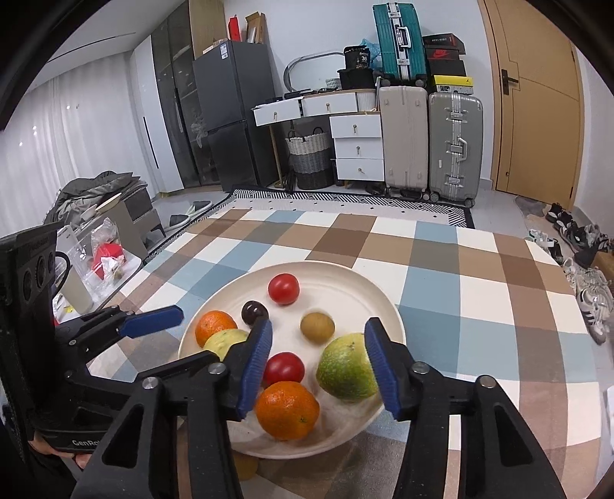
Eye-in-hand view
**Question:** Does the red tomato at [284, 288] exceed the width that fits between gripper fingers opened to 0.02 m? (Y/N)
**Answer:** Y

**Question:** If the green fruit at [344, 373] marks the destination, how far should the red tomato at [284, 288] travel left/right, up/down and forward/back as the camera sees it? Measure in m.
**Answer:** 0.054 m to the right / 0.048 m down / 0.106 m back

